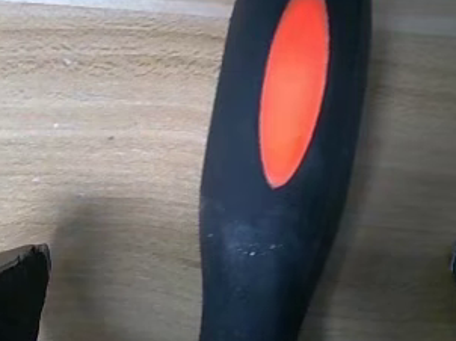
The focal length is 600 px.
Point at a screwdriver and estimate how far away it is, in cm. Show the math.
Position in the image: (283, 135)
Endpoints: (200, 237), (325, 257)
Span in pixels = √((325 − 200)² + (257 − 237)²) = 127 px
Real span ≈ 2.0 cm
Depth = focal length × real span ÷ span in pixels = 600 × 2.0 ÷ 127 = 9.4 cm
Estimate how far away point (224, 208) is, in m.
0.10
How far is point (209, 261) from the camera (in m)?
0.10
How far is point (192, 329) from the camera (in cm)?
10.8
